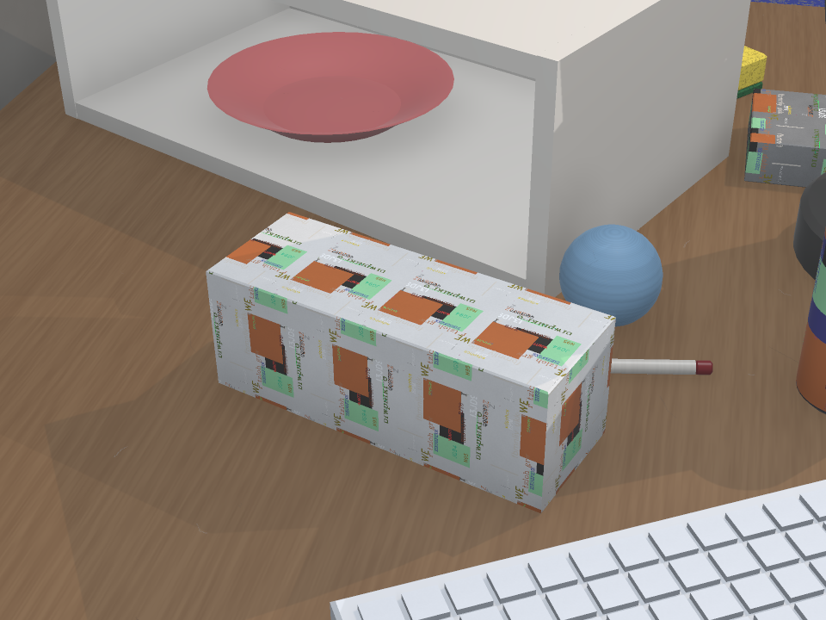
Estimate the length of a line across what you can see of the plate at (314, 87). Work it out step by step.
Real size: about 17.1 cm
Opposite edges: (207, 87), (452, 87)
Size in pixels = 452 - 207 = 245 px
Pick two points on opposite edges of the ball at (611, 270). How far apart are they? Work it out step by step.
Real size: about 5.5 cm
Opposite edges: (567, 248), (658, 295)
Size in pixels = sqrt((658 - 567)^2 + (295 - 248)^2) = 102 px
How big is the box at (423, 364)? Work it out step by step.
Real size: about 20.8 cm
Opposite edges: (209, 296), (605, 423)
Size in pixels = sqrt((605 - 209)^2 + (423 - 296)^2) = 416 px
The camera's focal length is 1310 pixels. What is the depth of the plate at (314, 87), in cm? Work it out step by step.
Depth = focal length * real size / size in pixels = 1310 * 17.1 / 245 = 91.4 cm
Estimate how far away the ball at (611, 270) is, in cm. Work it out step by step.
Depth = focal length * real size / size in pixels = 1310 * 5.5 / 102 = 70.6 cm
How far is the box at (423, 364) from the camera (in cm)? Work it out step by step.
Depth = focal length * real size / size in pixels = 1310 * 20.8 / 416 = 65.5 cm
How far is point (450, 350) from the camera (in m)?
0.594
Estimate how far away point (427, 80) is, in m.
0.943
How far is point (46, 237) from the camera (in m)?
0.819
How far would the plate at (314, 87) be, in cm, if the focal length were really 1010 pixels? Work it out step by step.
Depth = focal length * real size / size in pixels = 1010 * 17.1 / 245 = 70.5 cm
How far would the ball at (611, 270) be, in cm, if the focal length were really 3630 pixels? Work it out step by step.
Depth = focal length * real size / size in pixels = 3630 * 5.5 / 102 = 195.7 cm
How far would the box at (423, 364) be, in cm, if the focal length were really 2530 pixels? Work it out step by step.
Depth = focal length * real size / size in pixels = 2530 * 20.8 / 416 = 126.5 cm
